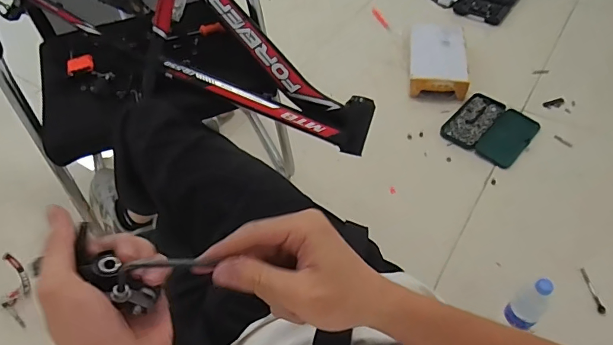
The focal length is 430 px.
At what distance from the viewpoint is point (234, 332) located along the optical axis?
0.424 meters

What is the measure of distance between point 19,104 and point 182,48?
0.346 meters

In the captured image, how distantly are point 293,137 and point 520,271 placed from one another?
2.311 ft

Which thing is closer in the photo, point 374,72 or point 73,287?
point 73,287

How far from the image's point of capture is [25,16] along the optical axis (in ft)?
3.365

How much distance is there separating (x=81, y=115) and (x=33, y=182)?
27.33 inches

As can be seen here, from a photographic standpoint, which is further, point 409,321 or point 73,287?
point 409,321

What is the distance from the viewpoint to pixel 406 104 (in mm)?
1455

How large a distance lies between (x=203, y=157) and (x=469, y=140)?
1072 millimetres

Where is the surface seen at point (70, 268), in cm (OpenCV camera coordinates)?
(-15.1, 6.2, 27.6)

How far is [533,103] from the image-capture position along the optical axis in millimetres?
1454

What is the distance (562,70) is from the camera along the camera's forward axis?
144.9cm

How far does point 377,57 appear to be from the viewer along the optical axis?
5.435ft

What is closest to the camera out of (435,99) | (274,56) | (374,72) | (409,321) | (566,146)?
(409,321)

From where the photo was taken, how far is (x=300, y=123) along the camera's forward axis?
34.93 inches

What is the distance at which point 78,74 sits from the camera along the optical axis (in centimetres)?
91.8

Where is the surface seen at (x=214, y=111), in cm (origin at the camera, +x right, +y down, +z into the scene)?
(-19.5, -12.8, 90.8)

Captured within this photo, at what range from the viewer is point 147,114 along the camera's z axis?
0.562 m

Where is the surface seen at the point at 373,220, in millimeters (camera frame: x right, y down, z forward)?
(192, 138, 1240)

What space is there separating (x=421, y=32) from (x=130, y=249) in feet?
4.868

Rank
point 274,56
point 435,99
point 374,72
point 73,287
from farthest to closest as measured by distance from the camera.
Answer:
point 374,72 > point 435,99 > point 274,56 > point 73,287

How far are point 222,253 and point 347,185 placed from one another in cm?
102.1

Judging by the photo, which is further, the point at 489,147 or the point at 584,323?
the point at 489,147
